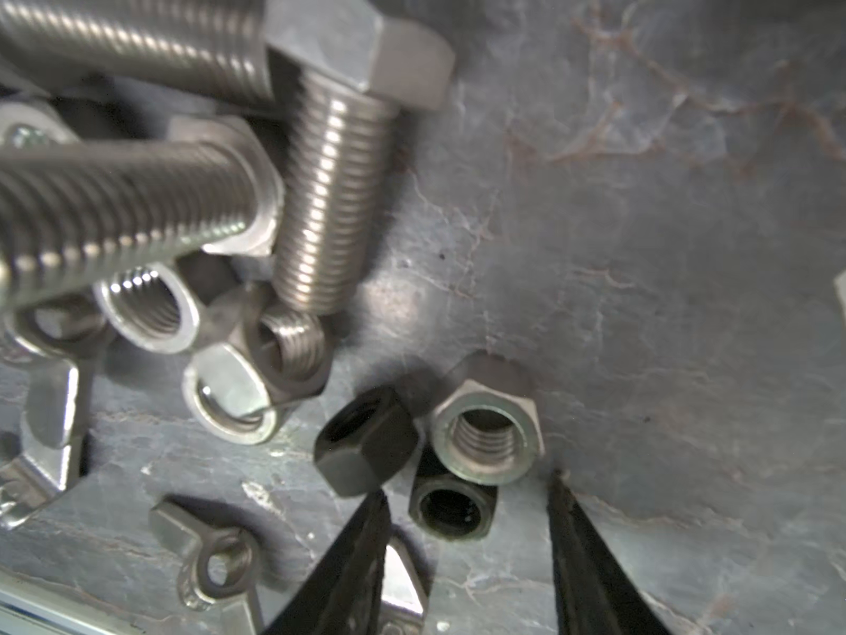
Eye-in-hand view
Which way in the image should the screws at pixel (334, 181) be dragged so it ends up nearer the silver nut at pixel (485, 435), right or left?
Right.

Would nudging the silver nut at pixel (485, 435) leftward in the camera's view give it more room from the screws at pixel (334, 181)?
No.

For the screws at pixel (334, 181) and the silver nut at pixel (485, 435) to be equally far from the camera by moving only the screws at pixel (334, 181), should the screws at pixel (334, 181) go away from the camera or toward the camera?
Away from the camera.

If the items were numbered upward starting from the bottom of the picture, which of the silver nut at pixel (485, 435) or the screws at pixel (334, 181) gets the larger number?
The screws.

